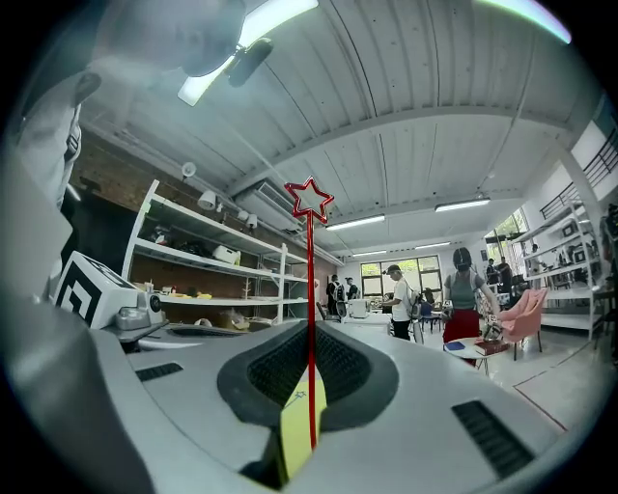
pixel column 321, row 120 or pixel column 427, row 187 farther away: Pixel column 427, row 187
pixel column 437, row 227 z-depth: 3.65 m
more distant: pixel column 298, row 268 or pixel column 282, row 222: Pixel column 298, row 268
